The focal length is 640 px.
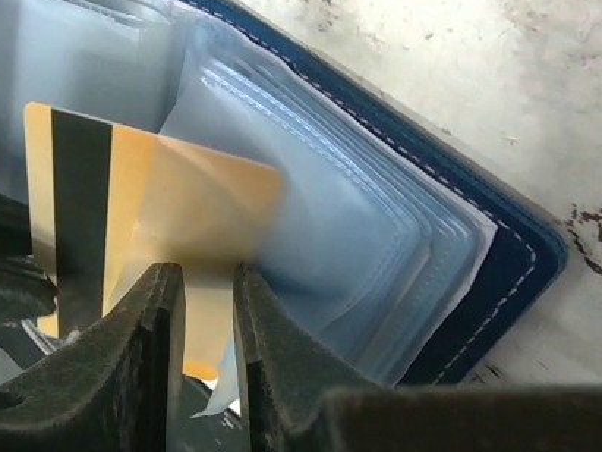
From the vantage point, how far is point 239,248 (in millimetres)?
140

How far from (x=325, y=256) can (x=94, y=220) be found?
0.171 ft

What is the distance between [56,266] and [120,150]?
4.1 cm

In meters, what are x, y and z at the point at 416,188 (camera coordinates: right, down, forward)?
(0.020, -0.007, 0.113)

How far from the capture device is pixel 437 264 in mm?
116

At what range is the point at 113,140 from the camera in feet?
0.404

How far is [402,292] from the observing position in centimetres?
12.3

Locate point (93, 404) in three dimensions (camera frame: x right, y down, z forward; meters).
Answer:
(-0.023, 0.020, 0.068)

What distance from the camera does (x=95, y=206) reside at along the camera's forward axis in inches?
5.32

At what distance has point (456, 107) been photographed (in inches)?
4.25

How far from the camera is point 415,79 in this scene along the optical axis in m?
0.110

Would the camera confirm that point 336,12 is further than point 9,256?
No

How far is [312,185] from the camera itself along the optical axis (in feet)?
0.408

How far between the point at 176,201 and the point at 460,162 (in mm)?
58

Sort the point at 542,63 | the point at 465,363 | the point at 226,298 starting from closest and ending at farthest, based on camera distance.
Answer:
the point at 542,63 → the point at 465,363 → the point at 226,298

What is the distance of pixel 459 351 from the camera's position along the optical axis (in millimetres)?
124

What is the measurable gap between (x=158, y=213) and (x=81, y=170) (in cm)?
1.9

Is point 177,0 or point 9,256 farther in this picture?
point 9,256

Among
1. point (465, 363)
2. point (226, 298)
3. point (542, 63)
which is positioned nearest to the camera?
point (542, 63)

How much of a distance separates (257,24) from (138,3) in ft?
0.099

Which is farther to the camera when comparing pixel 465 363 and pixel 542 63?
pixel 465 363

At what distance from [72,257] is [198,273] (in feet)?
0.100

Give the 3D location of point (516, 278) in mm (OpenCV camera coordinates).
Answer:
(36, 9, 111)
